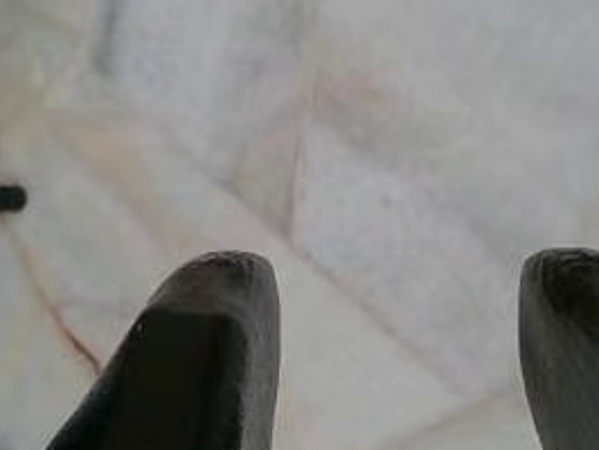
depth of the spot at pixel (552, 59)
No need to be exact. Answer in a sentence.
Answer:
The distance from the camera to the spot at pixel (552, 59) is 661 mm.
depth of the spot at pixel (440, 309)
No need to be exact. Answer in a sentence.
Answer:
The distance from the camera to the spot at pixel (440, 309) is 671 mm.
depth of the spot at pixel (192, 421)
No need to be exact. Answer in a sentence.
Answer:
The distance from the camera to the spot at pixel (192, 421) is 65 mm.
